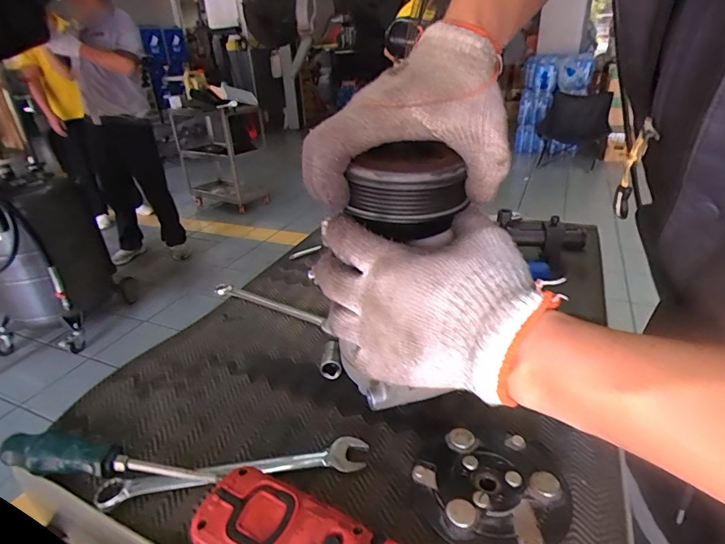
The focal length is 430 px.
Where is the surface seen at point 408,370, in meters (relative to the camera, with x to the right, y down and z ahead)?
(0.030, 0.065, 0.282)

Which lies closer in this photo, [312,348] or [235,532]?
[235,532]

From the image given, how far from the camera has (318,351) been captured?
0.469 m

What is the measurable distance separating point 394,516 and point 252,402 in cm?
16.4

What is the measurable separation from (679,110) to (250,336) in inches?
16.78

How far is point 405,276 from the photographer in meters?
0.273

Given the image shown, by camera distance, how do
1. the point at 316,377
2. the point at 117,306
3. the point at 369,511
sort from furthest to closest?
1. the point at 117,306
2. the point at 316,377
3. the point at 369,511

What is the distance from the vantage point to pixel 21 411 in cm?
150.2

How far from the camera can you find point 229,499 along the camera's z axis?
27.6cm

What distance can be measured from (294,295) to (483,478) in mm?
352

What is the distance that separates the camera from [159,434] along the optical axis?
1.165 feet

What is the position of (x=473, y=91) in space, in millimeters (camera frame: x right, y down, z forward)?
(75, -123, 296)

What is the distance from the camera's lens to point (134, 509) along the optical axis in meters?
0.305

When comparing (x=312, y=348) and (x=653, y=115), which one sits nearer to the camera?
(x=653, y=115)

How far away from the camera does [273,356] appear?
0.457 meters

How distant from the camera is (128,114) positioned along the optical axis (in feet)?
6.970

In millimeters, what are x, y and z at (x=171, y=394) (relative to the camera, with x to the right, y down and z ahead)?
(-179, 115, 394)

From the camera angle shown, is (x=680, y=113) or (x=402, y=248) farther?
(x=402, y=248)

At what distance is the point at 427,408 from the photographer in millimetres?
377

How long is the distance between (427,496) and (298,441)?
113mm

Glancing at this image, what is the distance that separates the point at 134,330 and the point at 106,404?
1774mm

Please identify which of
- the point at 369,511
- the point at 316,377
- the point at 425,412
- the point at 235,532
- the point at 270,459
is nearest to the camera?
the point at 235,532

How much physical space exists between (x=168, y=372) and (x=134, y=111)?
2.287 metres
